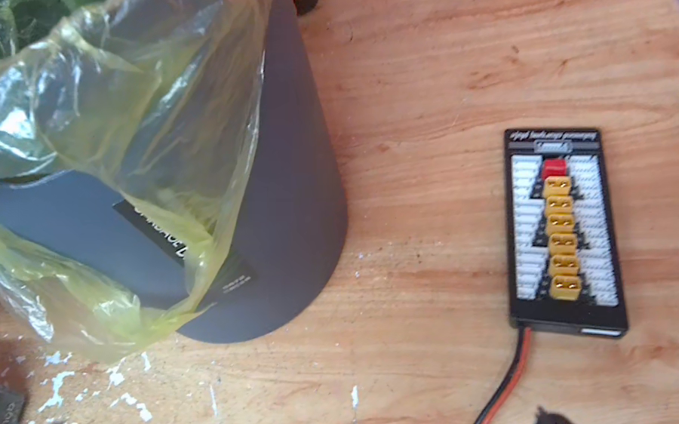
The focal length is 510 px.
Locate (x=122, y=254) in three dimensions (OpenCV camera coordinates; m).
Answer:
(-0.109, 0.019, 0.248)

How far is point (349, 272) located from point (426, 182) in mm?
95

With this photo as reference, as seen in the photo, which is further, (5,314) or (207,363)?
(5,314)

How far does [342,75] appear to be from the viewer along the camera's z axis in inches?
19.43

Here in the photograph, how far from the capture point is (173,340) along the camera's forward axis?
40.9 cm

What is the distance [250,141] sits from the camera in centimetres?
23.8

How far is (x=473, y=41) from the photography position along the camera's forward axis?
0.48m

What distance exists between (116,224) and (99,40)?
0.326 feet

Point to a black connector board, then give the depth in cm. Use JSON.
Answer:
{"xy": [563, 231], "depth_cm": 36.1}

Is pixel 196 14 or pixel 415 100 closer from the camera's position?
pixel 196 14

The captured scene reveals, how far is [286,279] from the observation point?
13.89 inches

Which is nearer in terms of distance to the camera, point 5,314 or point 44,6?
point 44,6

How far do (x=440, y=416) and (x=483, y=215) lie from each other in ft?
0.46

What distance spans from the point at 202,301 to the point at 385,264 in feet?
0.53

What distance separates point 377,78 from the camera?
0.48 meters

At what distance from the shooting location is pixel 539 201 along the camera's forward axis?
37.9 centimetres

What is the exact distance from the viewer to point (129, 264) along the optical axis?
25.6 centimetres

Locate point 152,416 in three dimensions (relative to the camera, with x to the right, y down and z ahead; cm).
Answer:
(-14.1, 14.1, 38.5)

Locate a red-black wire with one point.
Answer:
[486,421]
